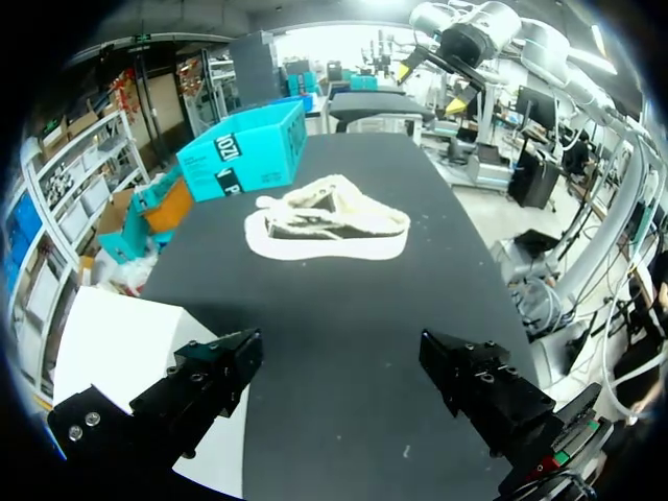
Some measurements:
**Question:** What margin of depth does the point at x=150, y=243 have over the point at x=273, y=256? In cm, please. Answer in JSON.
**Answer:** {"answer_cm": 89.8}

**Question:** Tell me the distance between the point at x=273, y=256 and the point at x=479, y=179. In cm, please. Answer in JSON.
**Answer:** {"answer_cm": 204.4}

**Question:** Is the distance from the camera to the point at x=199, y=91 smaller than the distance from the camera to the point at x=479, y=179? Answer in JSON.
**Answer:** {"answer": false}

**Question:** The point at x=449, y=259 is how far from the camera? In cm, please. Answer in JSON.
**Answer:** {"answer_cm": 32.8}

